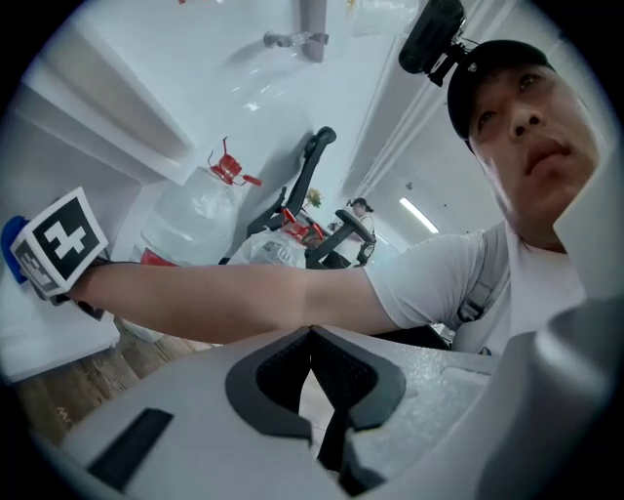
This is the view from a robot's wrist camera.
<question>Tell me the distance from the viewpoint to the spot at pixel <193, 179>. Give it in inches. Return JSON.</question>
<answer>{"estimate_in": 9.4}</answer>
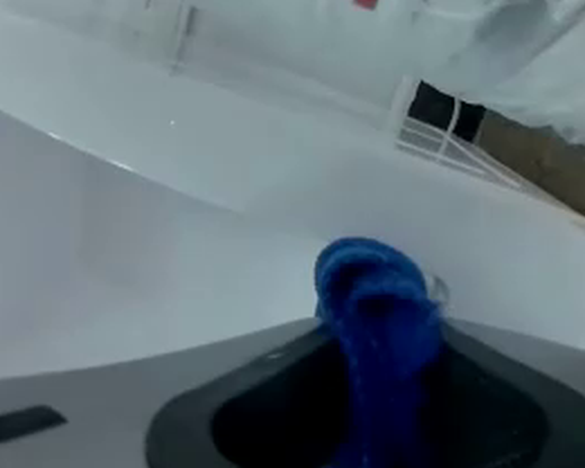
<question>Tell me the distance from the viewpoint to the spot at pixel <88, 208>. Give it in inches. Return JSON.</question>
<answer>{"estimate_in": 13.3}</answer>
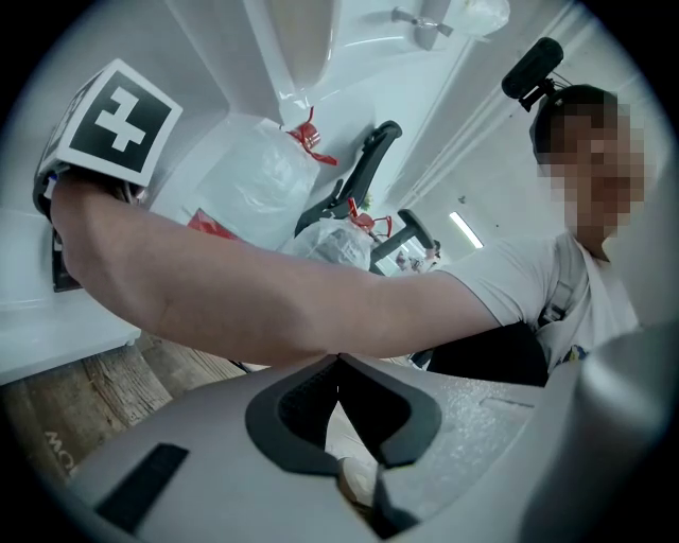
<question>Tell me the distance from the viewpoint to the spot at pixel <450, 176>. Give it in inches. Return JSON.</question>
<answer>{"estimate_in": 86.6}</answer>
